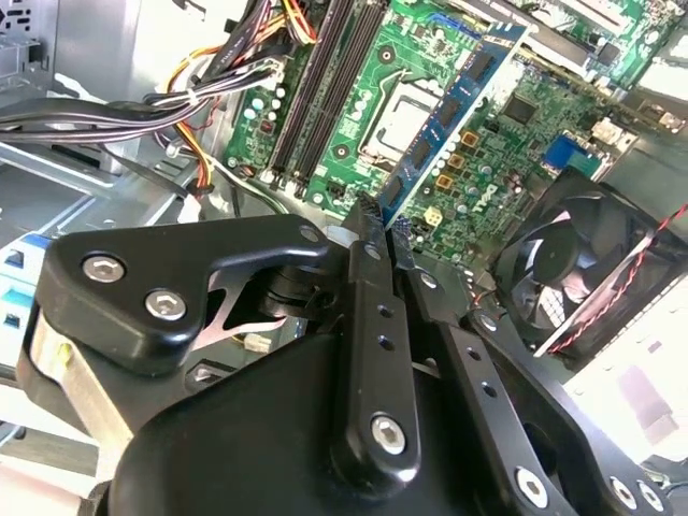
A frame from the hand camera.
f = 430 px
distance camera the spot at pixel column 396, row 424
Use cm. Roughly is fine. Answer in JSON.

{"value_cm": 7}

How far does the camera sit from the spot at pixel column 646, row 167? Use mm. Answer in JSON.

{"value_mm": 257}

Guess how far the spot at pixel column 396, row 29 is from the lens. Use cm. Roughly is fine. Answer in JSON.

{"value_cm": 28}

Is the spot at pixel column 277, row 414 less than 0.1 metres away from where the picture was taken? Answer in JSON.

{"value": true}

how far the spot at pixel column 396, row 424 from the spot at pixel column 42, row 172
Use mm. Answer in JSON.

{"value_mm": 253}

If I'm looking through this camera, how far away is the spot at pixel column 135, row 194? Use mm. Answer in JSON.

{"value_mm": 255}

